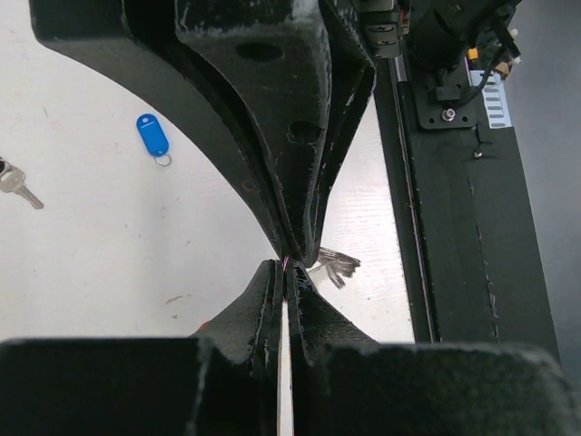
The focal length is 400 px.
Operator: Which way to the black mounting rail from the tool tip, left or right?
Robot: right
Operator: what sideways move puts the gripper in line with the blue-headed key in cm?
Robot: left 13.9
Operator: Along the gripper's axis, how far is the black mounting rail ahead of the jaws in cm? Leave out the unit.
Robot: 23.0
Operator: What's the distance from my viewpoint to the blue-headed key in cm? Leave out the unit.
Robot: 39.9
